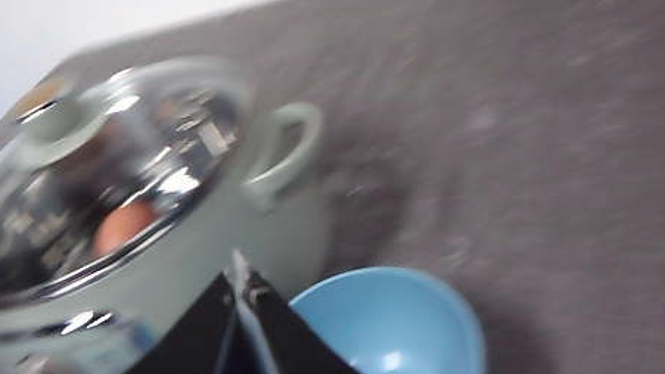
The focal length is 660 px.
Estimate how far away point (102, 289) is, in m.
0.340
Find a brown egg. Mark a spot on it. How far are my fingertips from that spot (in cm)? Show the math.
Where the fingertips would meet: pixel (239, 286), depth: about 13.4 cm
Brown egg: pixel (129, 220), depth: about 46.3 cm
Ahead = object depth - fingertip depth = 46.3 - 13.4 = 32.9 cm
Right of the fingertips: about -7.7 cm
Down from the fingertips: about 1.7 cm
Distance = sqrt(ahead^2 + right^2 + down^2) = sqrt(32.9^2 + (-7.7)^2 + 1.7^2) = 33.8 cm
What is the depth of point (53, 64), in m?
1.207
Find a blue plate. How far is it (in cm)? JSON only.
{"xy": [397, 323], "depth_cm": 36.4}
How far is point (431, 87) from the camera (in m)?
0.573
